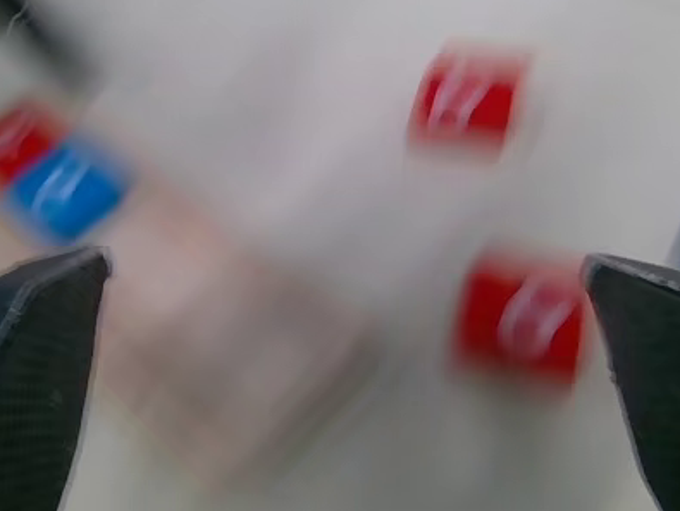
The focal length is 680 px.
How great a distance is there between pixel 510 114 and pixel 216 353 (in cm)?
11.7

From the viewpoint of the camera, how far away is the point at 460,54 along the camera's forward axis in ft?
0.764

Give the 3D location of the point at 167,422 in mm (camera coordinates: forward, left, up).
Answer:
(165, 43, -41)

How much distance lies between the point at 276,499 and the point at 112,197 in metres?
0.108

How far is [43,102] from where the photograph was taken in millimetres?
235

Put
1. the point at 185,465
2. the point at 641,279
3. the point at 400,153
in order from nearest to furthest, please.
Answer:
1. the point at 641,279
2. the point at 185,465
3. the point at 400,153

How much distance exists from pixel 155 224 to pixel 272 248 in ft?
0.124

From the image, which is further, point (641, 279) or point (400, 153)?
point (400, 153)

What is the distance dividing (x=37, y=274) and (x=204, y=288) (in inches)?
4.39

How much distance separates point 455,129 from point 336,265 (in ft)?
0.200

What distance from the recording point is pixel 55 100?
23.5 cm

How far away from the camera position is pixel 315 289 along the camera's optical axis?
18.8cm

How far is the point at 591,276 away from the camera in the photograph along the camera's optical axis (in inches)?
4.25

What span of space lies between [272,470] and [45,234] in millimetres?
103

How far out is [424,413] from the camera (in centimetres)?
16.5

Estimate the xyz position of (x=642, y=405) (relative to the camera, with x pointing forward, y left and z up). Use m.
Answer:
(0.093, -0.039, -0.019)

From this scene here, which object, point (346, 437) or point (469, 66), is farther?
point (469, 66)

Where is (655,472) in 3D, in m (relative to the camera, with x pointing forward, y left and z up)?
(0.090, -0.039, -0.027)

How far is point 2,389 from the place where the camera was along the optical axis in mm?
65

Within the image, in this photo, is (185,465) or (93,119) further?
(93,119)

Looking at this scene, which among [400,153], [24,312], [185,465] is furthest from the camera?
[400,153]

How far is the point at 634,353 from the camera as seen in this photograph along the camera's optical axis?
0.095 meters

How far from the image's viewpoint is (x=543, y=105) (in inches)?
8.57
